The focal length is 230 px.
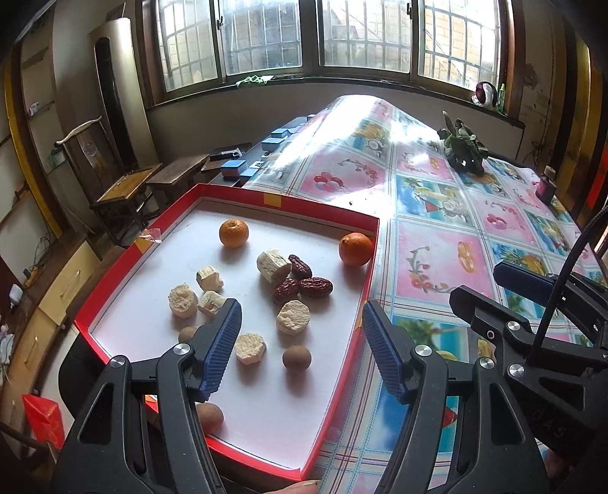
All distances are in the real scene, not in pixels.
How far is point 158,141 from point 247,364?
2032mm

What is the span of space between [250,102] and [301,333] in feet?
4.877

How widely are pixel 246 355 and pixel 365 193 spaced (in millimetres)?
293

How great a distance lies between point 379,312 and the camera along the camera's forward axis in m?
0.102

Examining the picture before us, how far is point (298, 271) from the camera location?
220mm

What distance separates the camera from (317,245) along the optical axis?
262 millimetres

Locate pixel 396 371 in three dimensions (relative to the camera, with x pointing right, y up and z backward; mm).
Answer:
(34, -44, -71)

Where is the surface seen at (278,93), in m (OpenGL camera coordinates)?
(-0.134, 0.926, -1.179)

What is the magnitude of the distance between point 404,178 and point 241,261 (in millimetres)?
321

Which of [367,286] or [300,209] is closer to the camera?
[367,286]

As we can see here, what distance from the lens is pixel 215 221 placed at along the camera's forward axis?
0.295m

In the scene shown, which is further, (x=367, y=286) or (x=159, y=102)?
(x=159, y=102)

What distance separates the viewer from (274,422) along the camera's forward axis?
13.6cm

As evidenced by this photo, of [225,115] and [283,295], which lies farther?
[225,115]

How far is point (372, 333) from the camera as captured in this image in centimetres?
10.0

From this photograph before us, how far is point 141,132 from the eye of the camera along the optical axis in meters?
1.300

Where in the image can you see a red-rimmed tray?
(366, 274)

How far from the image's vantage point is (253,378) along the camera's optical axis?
0.526 ft

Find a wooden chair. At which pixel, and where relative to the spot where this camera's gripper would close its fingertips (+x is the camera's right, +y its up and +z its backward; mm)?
[117,186], offset (-1189, 433, -1004)
